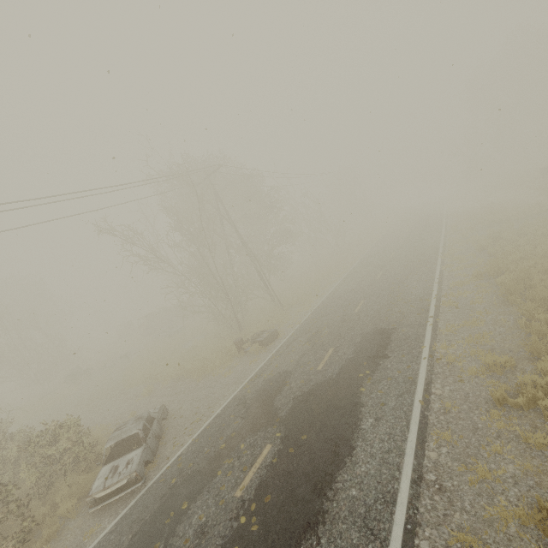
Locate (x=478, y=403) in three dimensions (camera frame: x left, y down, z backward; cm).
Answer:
(-493, 313, -662)

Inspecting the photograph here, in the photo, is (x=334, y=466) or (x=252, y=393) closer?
(x=334, y=466)

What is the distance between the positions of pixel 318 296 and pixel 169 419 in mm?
12921

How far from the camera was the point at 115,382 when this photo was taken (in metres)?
22.5

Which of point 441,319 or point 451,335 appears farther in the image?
point 441,319

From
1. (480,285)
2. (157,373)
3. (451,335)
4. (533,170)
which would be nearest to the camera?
(451,335)

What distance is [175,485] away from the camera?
25.6 ft

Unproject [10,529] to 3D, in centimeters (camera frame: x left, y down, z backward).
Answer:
(932, 905, -970)

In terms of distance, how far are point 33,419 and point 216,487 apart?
78.8 feet

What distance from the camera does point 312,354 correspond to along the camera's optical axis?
466 inches

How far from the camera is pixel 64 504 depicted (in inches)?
334

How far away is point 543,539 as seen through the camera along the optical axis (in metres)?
4.04

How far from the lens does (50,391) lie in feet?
87.7

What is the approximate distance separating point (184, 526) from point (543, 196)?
95.6 ft

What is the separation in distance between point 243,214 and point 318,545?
24.7m

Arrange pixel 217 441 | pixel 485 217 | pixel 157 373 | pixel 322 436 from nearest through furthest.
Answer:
1. pixel 322 436
2. pixel 217 441
3. pixel 157 373
4. pixel 485 217

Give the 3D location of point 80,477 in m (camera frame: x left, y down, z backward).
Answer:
(6.91, 7.24, -9.76)

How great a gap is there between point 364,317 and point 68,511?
13257 millimetres

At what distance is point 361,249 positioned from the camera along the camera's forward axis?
107 ft

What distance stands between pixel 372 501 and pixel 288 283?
2507 cm

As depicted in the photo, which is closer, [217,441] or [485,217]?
[217,441]

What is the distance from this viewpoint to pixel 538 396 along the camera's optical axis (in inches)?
231
